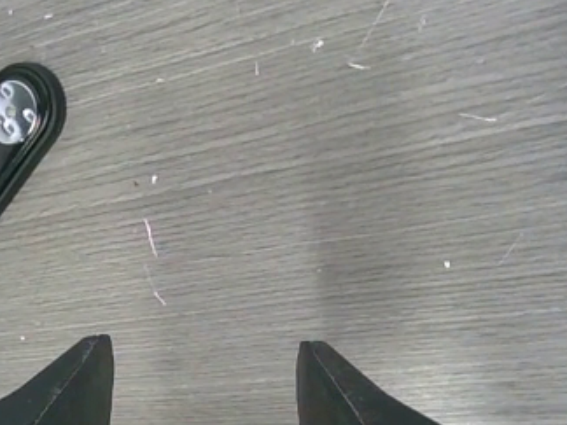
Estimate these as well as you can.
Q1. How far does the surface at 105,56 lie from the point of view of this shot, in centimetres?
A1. 30.0 cm or so.

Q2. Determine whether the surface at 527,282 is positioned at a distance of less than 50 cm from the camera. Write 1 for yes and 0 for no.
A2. 1

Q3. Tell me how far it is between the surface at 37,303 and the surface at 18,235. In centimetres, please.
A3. Estimated: 3.4 cm.

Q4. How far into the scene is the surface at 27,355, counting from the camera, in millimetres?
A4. That's 314 mm.

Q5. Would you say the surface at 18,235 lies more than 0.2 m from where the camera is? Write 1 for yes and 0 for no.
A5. 1

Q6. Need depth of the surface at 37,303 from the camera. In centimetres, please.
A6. The camera is 31.2 cm from the surface at 37,303.

